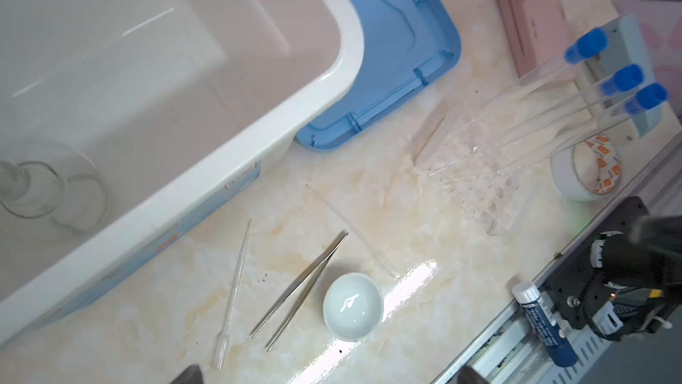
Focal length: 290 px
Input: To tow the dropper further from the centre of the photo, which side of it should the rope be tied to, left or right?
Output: left
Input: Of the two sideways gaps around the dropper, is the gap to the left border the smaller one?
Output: yes
